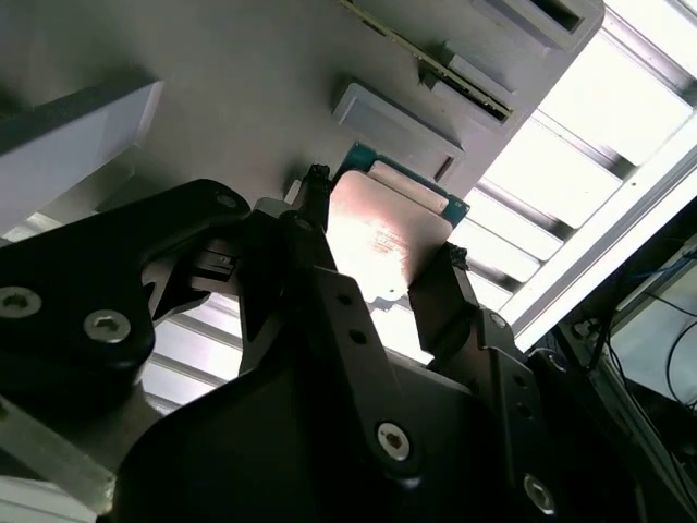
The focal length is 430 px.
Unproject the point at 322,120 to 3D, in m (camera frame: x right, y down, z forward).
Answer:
(-0.010, -0.061, 0.188)

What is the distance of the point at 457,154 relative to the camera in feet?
0.60

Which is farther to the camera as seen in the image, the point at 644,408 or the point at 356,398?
the point at 644,408

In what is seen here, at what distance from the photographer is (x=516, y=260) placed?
0.23m

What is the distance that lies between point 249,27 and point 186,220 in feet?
0.37

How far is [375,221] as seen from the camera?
140 millimetres

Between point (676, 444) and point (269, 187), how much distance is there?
198.2 centimetres

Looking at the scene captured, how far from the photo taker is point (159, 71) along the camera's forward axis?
0.18 meters

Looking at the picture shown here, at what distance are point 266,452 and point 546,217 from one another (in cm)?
20.2

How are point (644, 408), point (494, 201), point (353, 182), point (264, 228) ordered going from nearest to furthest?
1. point (264, 228)
2. point (353, 182)
3. point (494, 201)
4. point (644, 408)

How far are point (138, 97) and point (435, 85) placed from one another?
4.52 inches

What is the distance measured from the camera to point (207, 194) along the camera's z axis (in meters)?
0.10

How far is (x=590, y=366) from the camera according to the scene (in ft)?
3.19

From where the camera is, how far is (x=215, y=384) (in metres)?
0.29

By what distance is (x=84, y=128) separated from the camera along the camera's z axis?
13.6 cm

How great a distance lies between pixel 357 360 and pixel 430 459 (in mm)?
19

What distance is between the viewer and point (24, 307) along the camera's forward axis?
0.200 feet

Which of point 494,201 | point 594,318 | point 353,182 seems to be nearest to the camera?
point 353,182

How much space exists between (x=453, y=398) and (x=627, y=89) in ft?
0.57

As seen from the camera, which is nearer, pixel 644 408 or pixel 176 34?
pixel 176 34

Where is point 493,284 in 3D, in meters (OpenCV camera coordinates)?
(0.083, 0.014, 0.244)

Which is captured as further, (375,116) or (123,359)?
(375,116)

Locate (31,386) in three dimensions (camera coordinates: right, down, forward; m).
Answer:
(-0.042, 0.017, 0.056)
